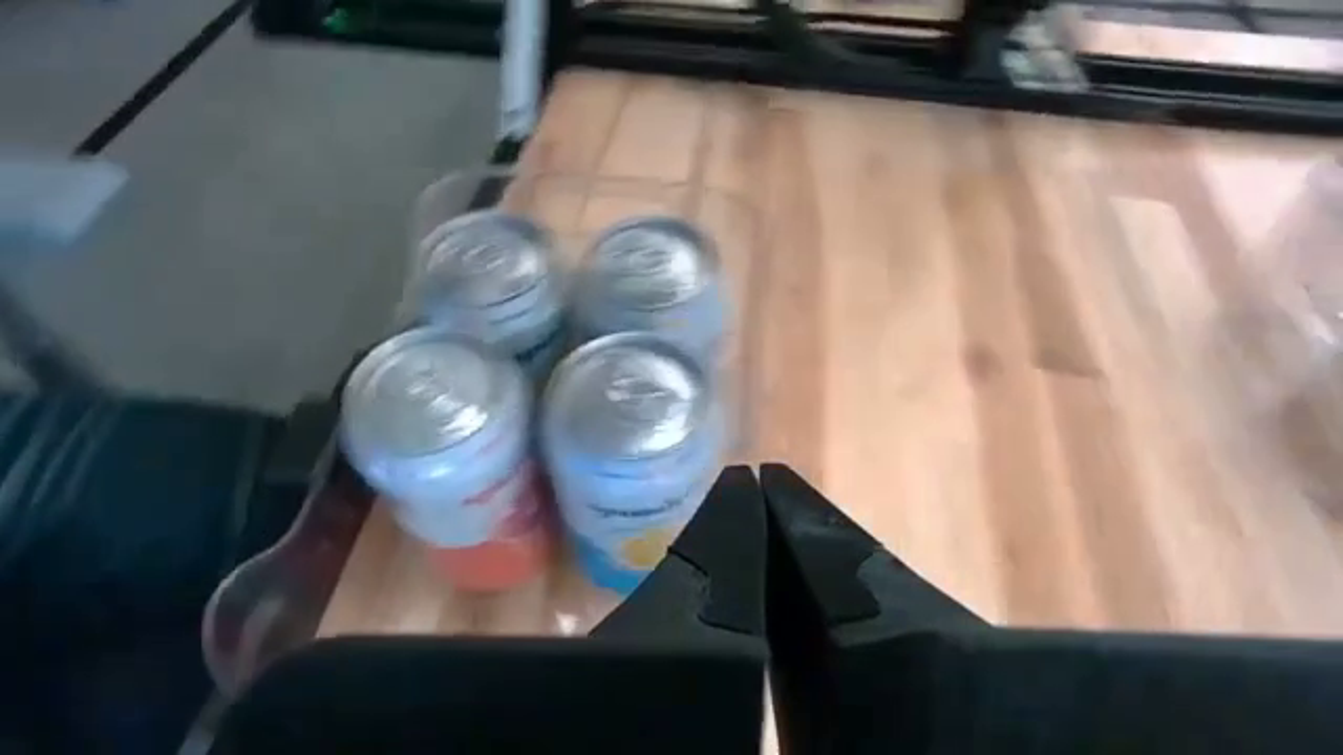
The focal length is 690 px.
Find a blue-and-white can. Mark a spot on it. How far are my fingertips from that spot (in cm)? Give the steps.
Where the fingertips would meet: at (748, 500), depth ≈ 10.9 cm
Blue-and-white can: at (632, 416), depth ≈ 23.6 cm
Forward = object depth - fingertip depth = 23.6 - 10.9 = 12.7 cm
Right of the fingertips ≈ -2.8 cm
Down from the fingertips ≈ -0.7 cm
Straight-line distance = √(forward² + right² + down²) = √(12.7² + (-2.8)² + (-0.7)²) = 13.0 cm
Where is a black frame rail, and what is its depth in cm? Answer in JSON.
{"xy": [771, 45], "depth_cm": 59.7}
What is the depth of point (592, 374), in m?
0.245
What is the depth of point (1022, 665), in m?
0.035
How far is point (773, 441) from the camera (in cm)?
38.0
